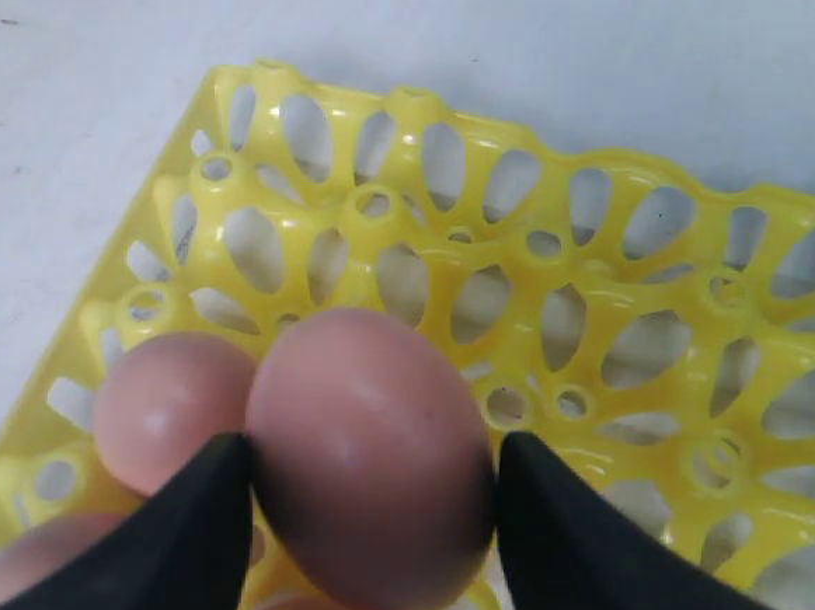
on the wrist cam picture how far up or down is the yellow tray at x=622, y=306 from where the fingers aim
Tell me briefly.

0.2 centimeters up in the wrist view.

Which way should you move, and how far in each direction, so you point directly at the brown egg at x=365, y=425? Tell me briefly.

Approximately 0.2 centimeters left and 1.6 centimeters up.

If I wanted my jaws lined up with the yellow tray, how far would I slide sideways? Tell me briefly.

7.1 centimeters right.

